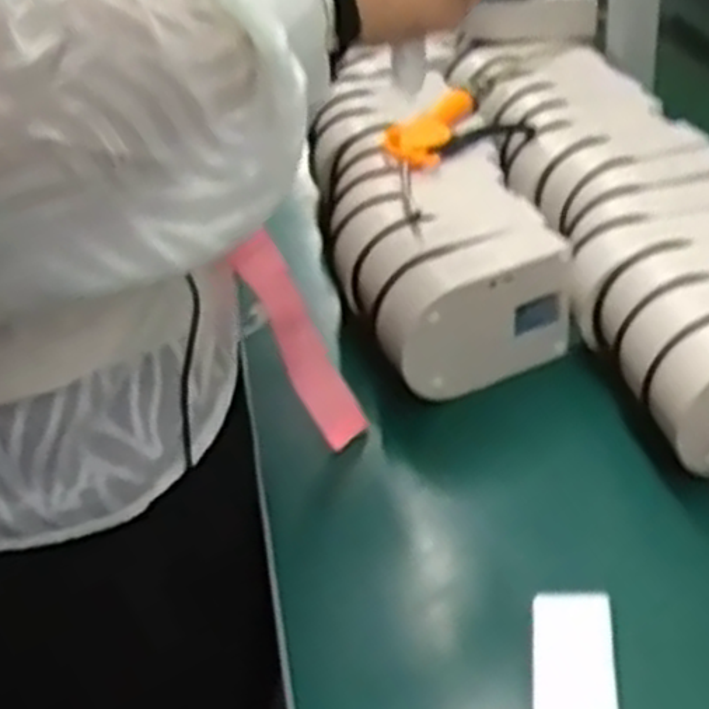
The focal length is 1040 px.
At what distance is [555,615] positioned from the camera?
1.804 feet

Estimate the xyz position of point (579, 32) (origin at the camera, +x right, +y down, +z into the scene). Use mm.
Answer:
(237, -339, 1080)

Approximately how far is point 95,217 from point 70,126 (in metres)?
0.04

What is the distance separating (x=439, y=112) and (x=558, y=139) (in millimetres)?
104

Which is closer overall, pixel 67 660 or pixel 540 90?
pixel 67 660

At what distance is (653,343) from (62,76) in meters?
0.40

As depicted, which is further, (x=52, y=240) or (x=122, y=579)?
(x=122, y=579)

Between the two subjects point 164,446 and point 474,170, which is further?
point 474,170

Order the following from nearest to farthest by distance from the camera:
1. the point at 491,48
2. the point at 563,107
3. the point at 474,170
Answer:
the point at 474,170 < the point at 563,107 < the point at 491,48

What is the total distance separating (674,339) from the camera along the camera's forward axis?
2.043 feet

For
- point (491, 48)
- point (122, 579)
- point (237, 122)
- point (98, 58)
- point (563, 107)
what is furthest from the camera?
point (491, 48)

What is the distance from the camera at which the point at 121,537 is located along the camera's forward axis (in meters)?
0.67

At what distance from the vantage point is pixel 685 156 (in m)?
0.80

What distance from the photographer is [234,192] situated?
1.552ft

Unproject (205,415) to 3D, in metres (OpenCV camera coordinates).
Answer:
(-0.088, 0.036, 0.636)

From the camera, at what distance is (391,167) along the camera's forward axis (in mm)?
827

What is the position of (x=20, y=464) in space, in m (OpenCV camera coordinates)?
(-0.178, 0.059, 0.582)

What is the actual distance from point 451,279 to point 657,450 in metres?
0.17

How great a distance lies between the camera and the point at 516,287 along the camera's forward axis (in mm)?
709

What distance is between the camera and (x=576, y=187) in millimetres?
816

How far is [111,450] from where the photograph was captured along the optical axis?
1.958 ft

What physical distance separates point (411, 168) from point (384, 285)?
13.2 centimetres

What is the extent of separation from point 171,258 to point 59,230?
0.06m
